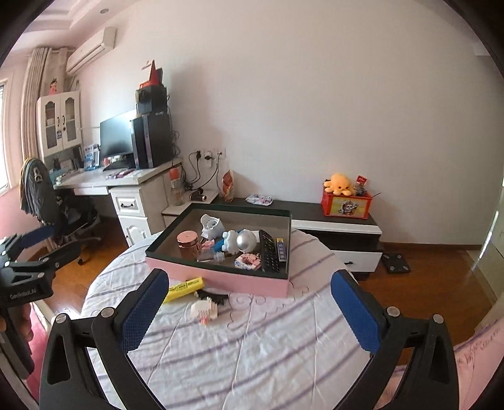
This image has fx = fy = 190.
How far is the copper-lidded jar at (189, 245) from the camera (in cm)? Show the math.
Real size ≈ 4.4 cm
Edges: (179, 248), (199, 243)
Apparent size = √((199 - 179)² + (248 - 243)²) = 21 px
Depth = focal length · real size / apparent size = 190 · 4.4 / 21 = 39.8 cm
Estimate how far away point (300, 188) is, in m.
1.41
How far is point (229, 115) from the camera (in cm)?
126.1
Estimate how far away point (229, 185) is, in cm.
139.4
